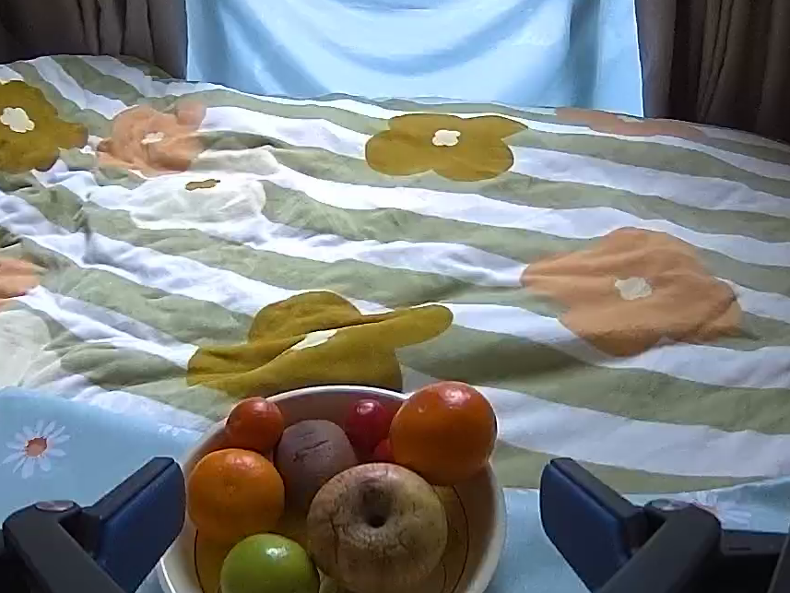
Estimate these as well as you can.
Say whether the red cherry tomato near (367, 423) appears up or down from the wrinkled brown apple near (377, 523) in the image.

Up

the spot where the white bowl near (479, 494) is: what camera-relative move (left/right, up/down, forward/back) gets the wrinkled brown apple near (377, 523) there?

6.1 cm right; 0.2 cm up; 4.5 cm forward

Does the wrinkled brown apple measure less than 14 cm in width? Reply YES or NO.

YES

